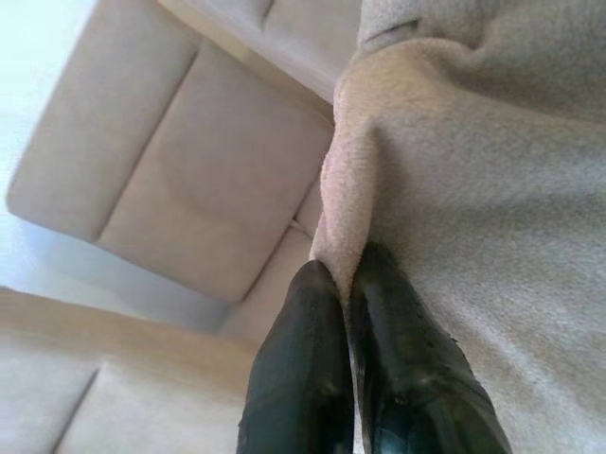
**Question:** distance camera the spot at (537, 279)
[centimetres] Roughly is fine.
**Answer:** approximately 9 centimetres

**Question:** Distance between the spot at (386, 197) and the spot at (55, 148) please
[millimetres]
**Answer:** approximately 908 millimetres

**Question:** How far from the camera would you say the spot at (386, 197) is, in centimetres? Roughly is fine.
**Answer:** approximately 8 centimetres

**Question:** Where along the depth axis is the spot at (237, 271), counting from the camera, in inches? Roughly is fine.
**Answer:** approximately 38 inches

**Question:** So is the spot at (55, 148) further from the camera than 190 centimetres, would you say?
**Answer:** nope

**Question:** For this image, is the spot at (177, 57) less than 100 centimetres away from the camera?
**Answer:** yep

